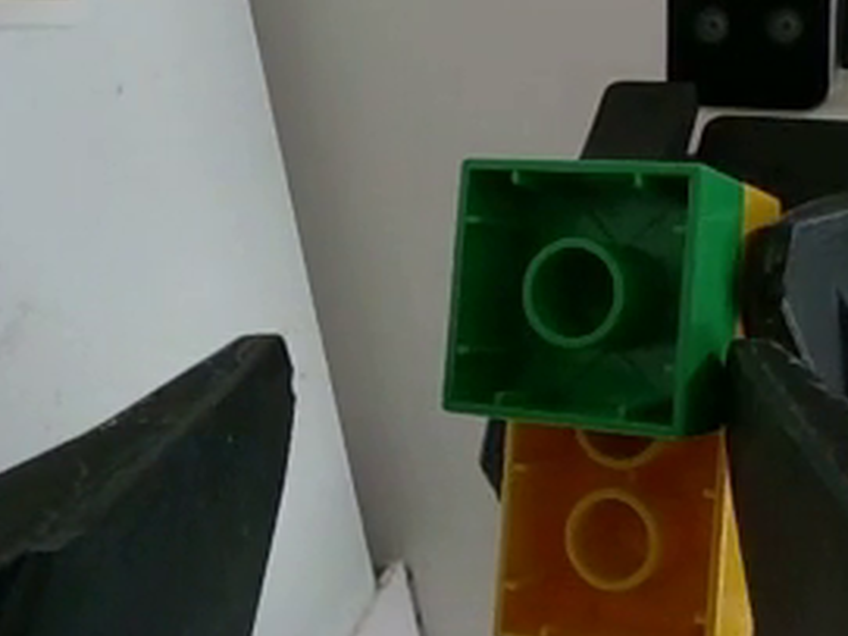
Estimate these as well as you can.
true width of the green brick at (571, 299) - 3.7 centimeters
the yellow brick at (627, 540) range from camera - 16.3 centimeters
